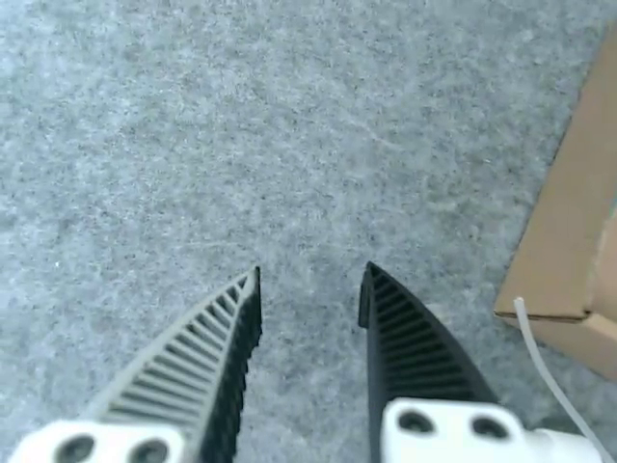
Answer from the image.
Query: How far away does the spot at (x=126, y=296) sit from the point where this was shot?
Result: around 15.4cm
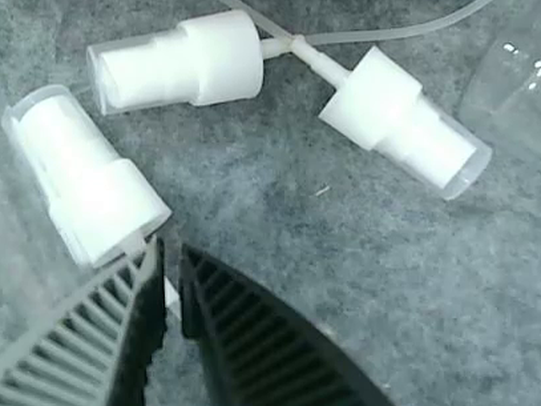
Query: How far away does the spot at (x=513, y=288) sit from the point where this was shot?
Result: around 15.7cm
